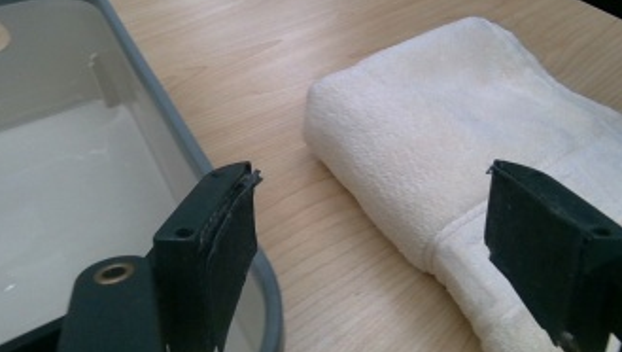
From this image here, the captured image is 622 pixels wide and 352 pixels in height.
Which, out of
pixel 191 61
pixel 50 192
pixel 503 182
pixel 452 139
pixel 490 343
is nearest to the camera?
pixel 503 182

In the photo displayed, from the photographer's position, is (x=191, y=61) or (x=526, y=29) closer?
(x=191, y=61)

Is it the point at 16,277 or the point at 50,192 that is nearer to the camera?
the point at 16,277

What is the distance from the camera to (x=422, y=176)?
197 mm

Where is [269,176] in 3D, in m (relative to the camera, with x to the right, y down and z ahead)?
(-0.026, 0.001, 0.261)

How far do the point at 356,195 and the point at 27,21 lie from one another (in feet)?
0.71

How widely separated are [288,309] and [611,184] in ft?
0.58

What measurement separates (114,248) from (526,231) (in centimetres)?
20.8

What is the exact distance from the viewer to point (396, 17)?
0.39m

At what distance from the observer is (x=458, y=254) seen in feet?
0.59

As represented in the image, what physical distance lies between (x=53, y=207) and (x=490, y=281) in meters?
0.23

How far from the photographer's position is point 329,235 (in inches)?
9.20

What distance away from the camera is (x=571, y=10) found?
402mm

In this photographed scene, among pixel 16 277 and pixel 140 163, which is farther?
pixel 140 163

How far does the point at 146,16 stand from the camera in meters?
0.38

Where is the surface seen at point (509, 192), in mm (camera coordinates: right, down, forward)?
(42, 3, 86)

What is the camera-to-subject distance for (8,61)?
0.25 meters

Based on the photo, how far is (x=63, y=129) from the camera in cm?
27.9

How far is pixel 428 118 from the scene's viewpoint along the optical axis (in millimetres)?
216

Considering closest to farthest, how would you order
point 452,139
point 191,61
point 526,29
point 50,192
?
point 452,139
point 50,192
point 191,61
point 526,29

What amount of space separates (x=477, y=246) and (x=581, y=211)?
114 mm

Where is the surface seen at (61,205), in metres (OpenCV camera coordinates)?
(-0.143, 0.017, 0.241)

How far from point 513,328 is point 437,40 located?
18.4 centimetres
